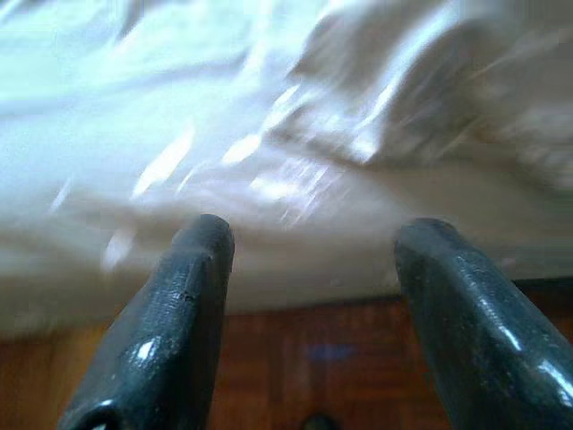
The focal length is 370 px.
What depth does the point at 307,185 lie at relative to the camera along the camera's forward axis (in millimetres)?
278

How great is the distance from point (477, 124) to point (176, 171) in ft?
0.738

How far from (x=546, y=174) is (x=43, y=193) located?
0.380 meters

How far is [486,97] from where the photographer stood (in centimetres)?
22.4

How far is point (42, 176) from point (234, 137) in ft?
0.523

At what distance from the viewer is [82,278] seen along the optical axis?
0.292m

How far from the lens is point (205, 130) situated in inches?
11.59

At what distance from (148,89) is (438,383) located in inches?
12.36

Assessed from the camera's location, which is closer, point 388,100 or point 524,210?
point 388,100

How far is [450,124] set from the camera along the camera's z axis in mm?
254

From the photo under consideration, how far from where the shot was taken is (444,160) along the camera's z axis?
27.0 cm

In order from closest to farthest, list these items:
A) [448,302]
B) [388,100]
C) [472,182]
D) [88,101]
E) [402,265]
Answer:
[448,302]
[402,265]
[388,100]
[472,182]
[88,101]

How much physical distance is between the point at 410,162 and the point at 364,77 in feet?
0.234

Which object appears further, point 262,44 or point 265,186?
point 262,44

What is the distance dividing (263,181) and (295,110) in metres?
0.065

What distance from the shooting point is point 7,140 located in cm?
29.9

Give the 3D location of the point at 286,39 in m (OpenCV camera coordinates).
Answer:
(-0.001, -0.156, 0.316)

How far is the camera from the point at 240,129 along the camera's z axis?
0.961 ft

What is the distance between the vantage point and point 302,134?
284mm

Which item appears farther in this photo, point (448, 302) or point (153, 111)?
point (153, 111)

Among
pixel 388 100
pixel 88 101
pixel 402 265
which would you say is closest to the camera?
pixel 402 265

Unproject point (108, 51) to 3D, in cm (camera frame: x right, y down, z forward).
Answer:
(-16.3, -14.9, 32.3)

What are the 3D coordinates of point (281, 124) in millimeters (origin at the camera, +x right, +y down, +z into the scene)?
(-5, -74, 290)
